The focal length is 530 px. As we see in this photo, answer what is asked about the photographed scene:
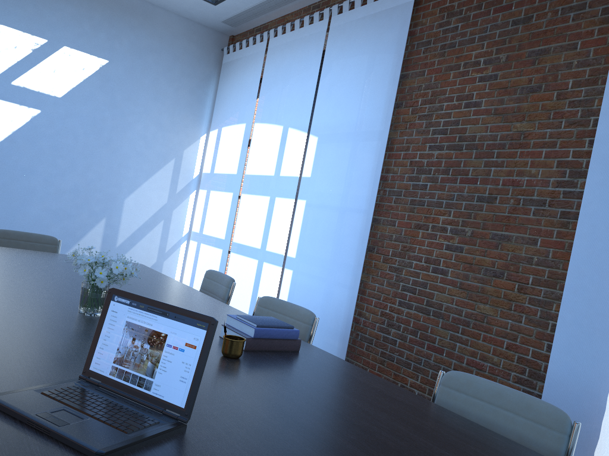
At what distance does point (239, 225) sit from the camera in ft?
21.7

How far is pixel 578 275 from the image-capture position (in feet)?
10.5

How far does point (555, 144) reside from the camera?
3.50 m

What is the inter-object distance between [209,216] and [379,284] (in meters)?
3.46

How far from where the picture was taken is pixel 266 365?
6.75 ft

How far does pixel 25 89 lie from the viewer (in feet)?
20.9

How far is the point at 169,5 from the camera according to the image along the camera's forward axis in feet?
23.0

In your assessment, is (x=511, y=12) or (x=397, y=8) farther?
(x=397, y=8)

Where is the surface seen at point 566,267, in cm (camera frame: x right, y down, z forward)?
(166, 12, 334)

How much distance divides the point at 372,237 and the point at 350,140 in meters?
1.01

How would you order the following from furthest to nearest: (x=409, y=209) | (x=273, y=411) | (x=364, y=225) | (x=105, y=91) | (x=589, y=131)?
(x=105, y=91), (x=364, y=225), (x=409, y=209), (x=589, y=131), (x=273, y=411)

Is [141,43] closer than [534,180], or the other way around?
[534,180]

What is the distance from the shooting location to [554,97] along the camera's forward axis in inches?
140

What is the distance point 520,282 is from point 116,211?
5.46 meters

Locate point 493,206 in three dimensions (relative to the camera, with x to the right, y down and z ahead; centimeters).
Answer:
(137, -31, 382)

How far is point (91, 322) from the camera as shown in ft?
7.27

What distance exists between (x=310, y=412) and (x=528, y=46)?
3309 millimetres

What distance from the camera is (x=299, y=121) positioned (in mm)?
5857

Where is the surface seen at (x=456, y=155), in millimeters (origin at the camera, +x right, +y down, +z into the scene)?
(1196, -734, 4148)

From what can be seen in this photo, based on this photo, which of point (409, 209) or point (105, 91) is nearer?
point (409, 209)

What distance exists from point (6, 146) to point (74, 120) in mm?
858

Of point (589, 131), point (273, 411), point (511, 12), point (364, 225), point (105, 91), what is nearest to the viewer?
point (273, 411)

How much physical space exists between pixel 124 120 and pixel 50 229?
1.72 metres
